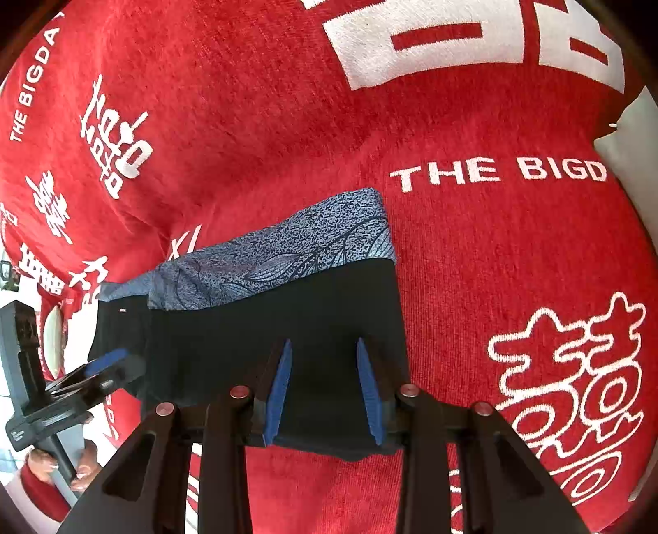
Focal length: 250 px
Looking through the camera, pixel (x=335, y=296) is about 15.7 cm away.
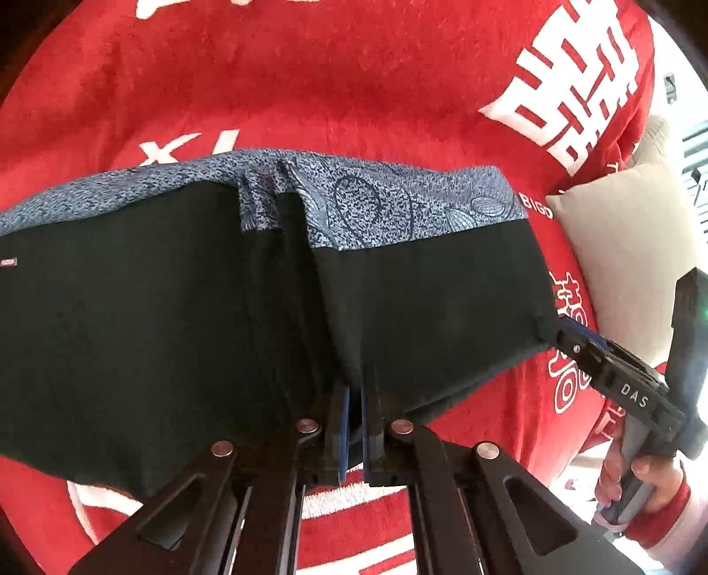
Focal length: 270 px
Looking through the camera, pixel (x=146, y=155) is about 15.4 cm away.
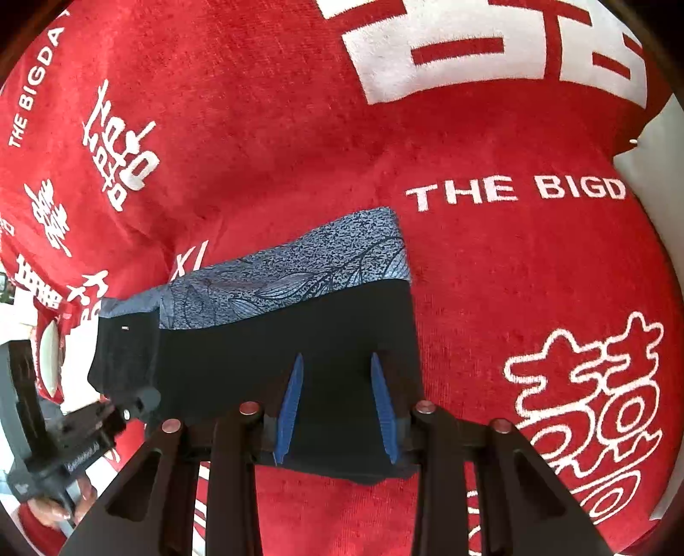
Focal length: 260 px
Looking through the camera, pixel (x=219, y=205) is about 28.6 cm away.
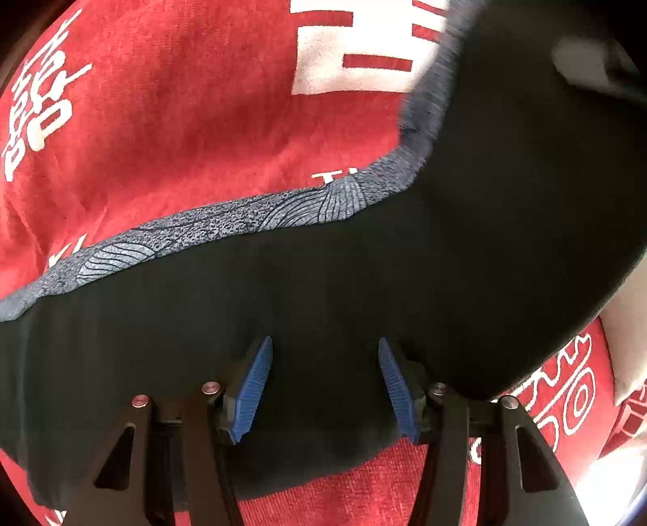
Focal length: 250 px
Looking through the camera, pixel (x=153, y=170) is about 17.1 cm away.
